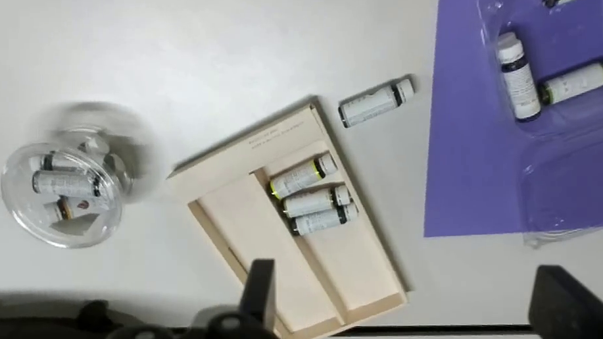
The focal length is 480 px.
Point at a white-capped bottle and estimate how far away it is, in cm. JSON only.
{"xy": [309, 172], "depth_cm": 52.9}
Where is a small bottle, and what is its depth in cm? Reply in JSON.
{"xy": [358, 110], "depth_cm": 49.7}
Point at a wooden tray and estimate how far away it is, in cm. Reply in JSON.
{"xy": [338, 284], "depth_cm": 63.5}
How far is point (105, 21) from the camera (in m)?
0.472
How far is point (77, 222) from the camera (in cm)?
52.9
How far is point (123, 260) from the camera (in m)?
0.616
